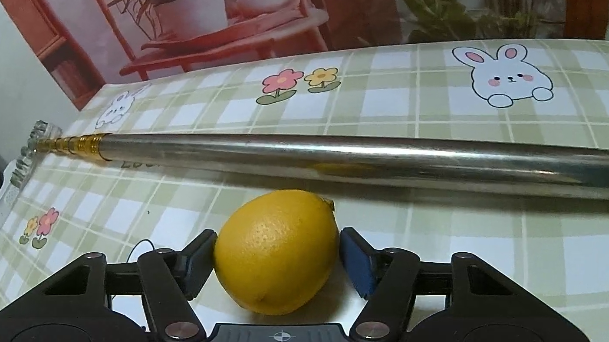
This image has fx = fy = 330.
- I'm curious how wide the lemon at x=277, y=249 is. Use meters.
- That'd be about 0.049 m.
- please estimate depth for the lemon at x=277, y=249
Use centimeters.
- Depth: 12.0 cm.
